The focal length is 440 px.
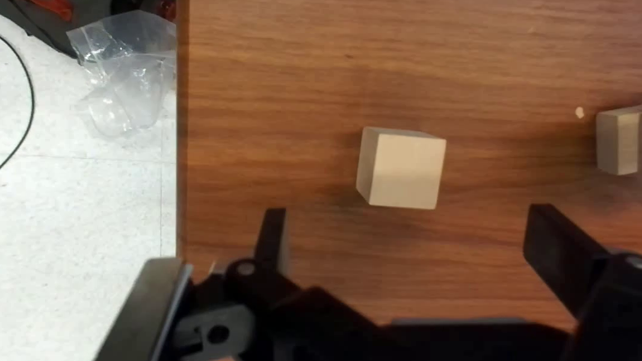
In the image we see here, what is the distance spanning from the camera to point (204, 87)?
199 millimetres

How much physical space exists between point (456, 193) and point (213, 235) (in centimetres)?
12.1

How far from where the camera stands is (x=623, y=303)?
0.297 ft

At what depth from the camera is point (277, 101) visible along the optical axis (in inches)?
7.96

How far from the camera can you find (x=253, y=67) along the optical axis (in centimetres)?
19.8

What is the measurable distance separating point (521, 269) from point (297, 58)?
15.9 centimetres

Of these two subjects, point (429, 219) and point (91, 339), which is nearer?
point (429, 219)

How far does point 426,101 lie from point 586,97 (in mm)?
81

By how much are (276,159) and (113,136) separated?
0.724 metres

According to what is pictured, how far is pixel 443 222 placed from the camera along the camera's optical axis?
22.2 centimetres

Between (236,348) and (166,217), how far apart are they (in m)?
0.958

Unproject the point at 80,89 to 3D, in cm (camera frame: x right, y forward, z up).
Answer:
(-49.3, 92.0, 18.8)

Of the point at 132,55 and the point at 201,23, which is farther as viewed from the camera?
the point at 132,55

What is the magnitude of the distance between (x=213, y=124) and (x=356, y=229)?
8.5 cm

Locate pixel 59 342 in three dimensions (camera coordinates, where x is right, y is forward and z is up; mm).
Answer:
(-604, 1048, -376)

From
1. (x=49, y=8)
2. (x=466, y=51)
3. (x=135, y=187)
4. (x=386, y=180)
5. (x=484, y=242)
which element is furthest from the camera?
(x=135, y=187)

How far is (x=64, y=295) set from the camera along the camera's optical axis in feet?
3.363

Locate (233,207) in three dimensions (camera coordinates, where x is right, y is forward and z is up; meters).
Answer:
(-0.042, 0.212, -0.013)

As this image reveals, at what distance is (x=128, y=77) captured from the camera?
0.762 metres

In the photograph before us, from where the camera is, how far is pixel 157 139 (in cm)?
96.4

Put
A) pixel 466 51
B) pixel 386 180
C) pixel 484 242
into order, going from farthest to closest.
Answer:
pixel 484 242 → pixel 466 51 → pixel 386 180

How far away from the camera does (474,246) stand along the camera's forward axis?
0.743ft

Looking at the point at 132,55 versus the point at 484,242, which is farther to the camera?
the point at 132,55
